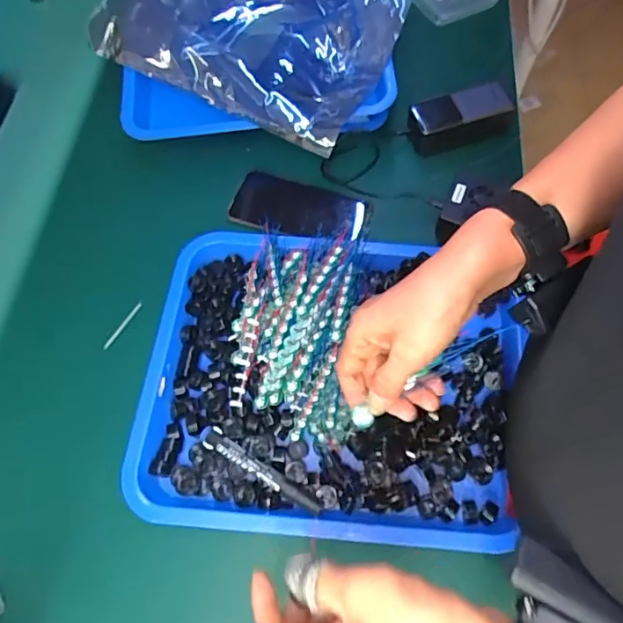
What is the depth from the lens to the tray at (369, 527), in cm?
53.7
